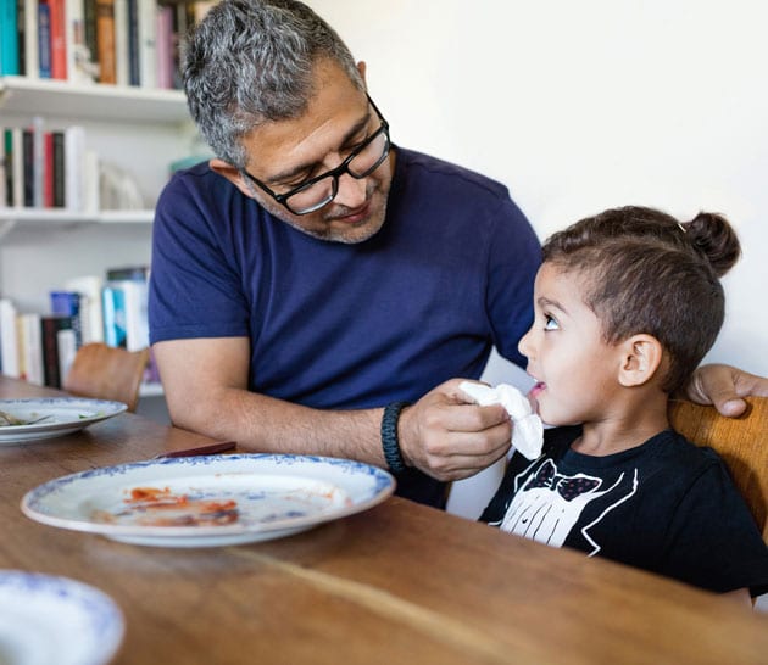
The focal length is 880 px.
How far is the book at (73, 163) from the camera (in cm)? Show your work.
Edge pixels: (75, 126), (75, 211)
Physical span ≈ 28.4 cm
Span in the image = 211 - 126 = 85 px
Distance = focal length · physical span / span in the image = 880 · 28.4 / 85 = 294.0 cm
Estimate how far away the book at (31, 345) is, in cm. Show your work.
Edge pixels: (28, 313), (33, 384)
Physical span ≈ 23.5 cm
Span in the image = √((33 - 28)² + (384 - 313)²) = 71 px
Distance = focal length · physical span / span in the image = 880 · 23.5 / 71 = 291.3 cm
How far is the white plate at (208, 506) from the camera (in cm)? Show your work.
Edge pixels: (20, 501), (387, 499)
Physical span ≈ 33.7 cm
Span in the image = √((387 - 20)² + (501 - 499)²) = 367 px
Distance = focal length · physical span / span in the image = 880 · 33.7 / 367 = 80.8 cm
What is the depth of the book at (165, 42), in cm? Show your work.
Edge pixels: (164, 6), (165, 89)
Physical span ≈ 28.6 cm
Span in the image = √((165 - 164)² + (89 - 6)²) = 83 px
Distance = focal length · physical span / span in the image = 880 · 28.6 / 83 = 303.2 cm
